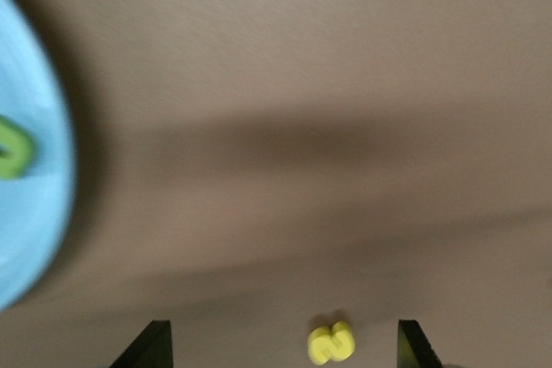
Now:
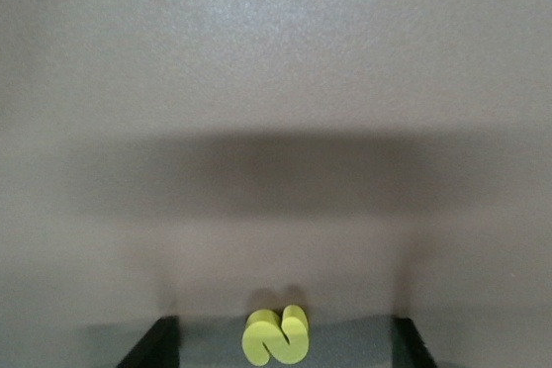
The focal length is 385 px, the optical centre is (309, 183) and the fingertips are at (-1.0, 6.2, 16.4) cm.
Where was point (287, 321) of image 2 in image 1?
[337, 334]
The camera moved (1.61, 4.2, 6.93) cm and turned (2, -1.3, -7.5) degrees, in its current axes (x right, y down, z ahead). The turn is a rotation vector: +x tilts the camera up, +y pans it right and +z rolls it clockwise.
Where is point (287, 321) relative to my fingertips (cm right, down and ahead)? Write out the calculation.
Same point in image 1: (337, 334)
Lens distortion: small
Without the rotation = (337, 334) rotated by (-2, 1.3, 7.5) degrees = (325, 353)
Parallax in x = 325 - 287 = 38 px
Pixels from centre = 325 - 309 = 16 px
Depth = (focal length · move right - pixels from centre · move ahead) / parallax = (385 · 1.61 - 16 · 6.93) / 38 = (619.85 - 110.88) / 38 = 508.97 / 38 = 13.4 cm
Right of the camera = (x - centre x) · depth / focal length = (287 - 309) · 13.4 / 385 = -0.8 cm
Down from the camera = (y - centre y) · depth / focal length = (321 - 183) · 13.4 / 385 = 4.8 cm
From the fingertips = (right, down, depth) - fingertips = (-0.8, 4.8, 13.4) - (-1.0, 6.2, 16.4) = (0.2, -1.4, -3.0) cm
Would closing now pinch that exact spot? maybe
